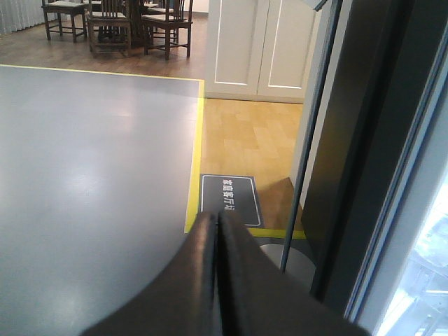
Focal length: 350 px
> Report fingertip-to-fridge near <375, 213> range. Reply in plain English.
Right now, the fridge near <375, 213> is 0.382 m from the gripper tips.
